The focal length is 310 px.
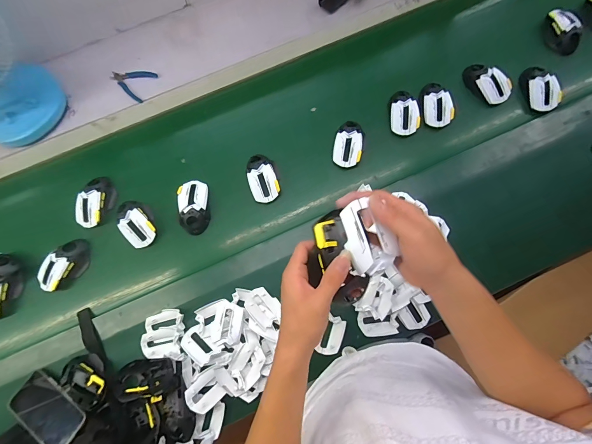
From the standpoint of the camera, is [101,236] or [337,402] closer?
[337,402]

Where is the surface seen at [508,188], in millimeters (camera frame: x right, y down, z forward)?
(496, -78, 715)

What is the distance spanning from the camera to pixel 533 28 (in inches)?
31.13

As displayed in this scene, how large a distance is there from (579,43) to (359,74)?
54.6cm

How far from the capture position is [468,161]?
0.724 metres

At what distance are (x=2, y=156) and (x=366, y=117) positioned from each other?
0.886 metres

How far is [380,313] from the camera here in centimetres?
61.0

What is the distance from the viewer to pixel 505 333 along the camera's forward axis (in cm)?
33.0

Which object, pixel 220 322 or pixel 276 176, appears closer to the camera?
pixel 220 322

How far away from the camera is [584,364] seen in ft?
2.398

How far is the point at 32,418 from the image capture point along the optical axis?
57.1cm

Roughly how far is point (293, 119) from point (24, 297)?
71.3 cm

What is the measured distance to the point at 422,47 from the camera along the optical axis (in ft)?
2.546

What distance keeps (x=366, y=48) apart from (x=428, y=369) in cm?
74.7

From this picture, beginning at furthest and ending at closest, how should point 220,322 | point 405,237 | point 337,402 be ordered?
1. point 220,322
2. point 337,402
3. point 405,237

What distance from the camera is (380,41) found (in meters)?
0.796

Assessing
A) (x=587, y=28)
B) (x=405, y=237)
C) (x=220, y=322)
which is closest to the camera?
(x=405, y=237)

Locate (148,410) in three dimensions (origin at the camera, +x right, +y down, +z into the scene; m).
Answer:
(-0.275, 0.352, 0.573)

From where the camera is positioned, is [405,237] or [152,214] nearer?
[405,237]

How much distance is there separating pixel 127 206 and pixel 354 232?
1.840 feet

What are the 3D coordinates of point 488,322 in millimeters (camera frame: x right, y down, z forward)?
(208, 108, 331)

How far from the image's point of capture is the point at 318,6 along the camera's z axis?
0.783 m

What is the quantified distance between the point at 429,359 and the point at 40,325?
76.5 centimetres
